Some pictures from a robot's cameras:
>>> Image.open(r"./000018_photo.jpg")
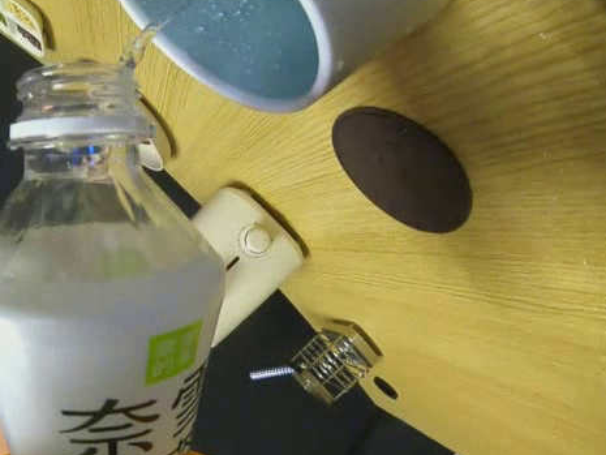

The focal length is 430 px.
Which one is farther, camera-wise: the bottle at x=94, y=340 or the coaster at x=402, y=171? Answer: the coaster
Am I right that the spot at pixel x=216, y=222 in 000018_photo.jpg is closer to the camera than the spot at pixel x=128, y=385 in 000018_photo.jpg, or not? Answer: no
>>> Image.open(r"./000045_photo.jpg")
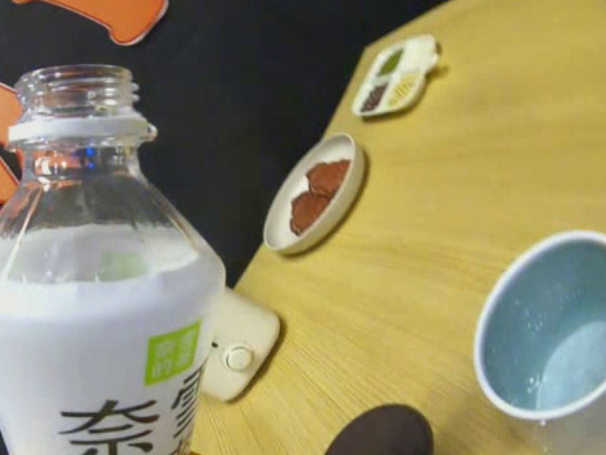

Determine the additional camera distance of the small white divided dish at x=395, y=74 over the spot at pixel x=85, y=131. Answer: around 514 millimetres
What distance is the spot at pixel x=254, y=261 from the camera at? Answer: around 611 millimetres
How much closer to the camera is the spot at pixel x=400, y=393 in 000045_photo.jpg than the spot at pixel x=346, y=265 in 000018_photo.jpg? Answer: 179 millimetres
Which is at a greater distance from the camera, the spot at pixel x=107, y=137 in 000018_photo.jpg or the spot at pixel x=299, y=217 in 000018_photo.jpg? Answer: the spot at pixel x=299, y=217 in 000018_photo.jpg
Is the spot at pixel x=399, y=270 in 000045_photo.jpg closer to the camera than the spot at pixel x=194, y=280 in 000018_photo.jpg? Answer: no
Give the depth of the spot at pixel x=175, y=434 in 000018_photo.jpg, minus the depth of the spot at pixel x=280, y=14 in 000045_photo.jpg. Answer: -631 millimetres
